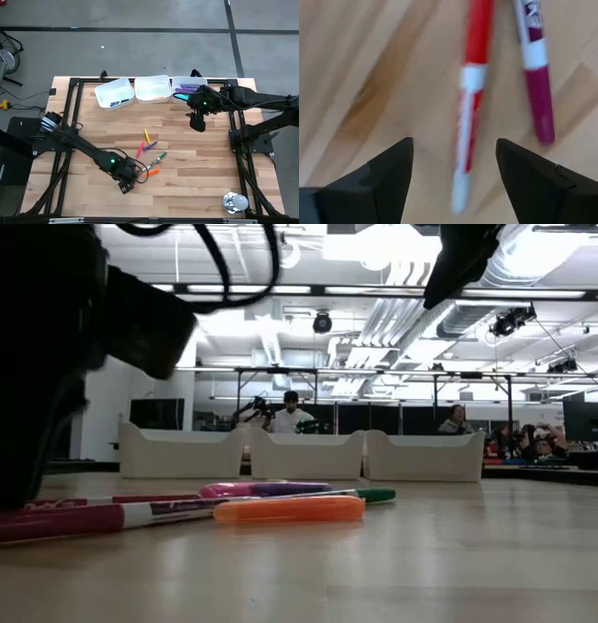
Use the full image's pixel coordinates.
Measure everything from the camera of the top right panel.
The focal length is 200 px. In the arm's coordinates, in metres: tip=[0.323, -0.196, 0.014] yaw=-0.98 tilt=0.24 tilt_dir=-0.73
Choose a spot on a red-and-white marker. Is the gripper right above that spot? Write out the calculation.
Red-and-white marker: at (470, 94)
Spot straight below the gripper: (456, 145)
Offset right in the image: about 0.004 m
Offset up in the image: about 0.030 m
Image right, in the arm's axes = (cos(yaw), sin(yaw)) = (cos(-0.98), sin(-0.98)) = (0.557, -0.830)
Image up, in the arm's axes = (-sin(yaw), cos(yaw)) = (0.830, 0.557)
Move = offset right * image right + offset up * image up = 0.004 * (0.557, -0.830) + 0.030 * (0.830, 0.557) = (0.027, 0.013) m
Goal = tip + move = (0.323, -0.196) + (0.027, 0.013) = (0.350, -0.183) m
Distance to move = sqrt(0.027^2 + 0.013^2) = 0.030 m
Lined up (within 0.02 m)? 0.030 >= 0.02, so no
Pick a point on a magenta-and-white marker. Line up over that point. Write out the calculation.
Magenta-and-white marker: at (534, 68)
Spot straight below the gripper: (456, 145)
Offset right in the image: about 0.036 m
Offset up in the image: about 0.042 m
Image right, in the arm's axes = (cos(yaw), sin(yaw)) = (cos(-0.98), sin(-0.98)) = (0.557, -0.830)
Image up, in the arm's axes = (-sin(yaw), cos(yaw)) = (0.830, 0.557)
Move = offset right * image right + offset up * image up = 0.036 * (0.557, -0.830) + 0.042 * (0.830, 0.557) = (0.055, -0.006) m
Goal = tip + move = (0.323, -0.196) + (0.055, -0.006) = (0.378, -0.202) m
Distance to move = sqrt(0.055^2 + (-0.006)^2) = 0.055 m
Lined up to begin with (within 0.02 m)? 0.055 >= 0.02, so no
